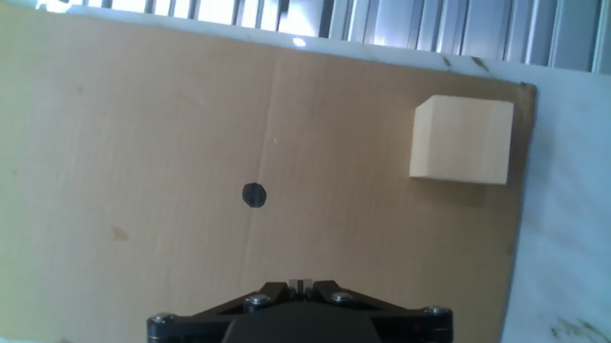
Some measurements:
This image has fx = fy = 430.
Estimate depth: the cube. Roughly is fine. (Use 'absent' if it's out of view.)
12 inches
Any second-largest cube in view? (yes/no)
no
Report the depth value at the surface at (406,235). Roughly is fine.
15 inches
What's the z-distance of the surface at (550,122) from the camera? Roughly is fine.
15 inches
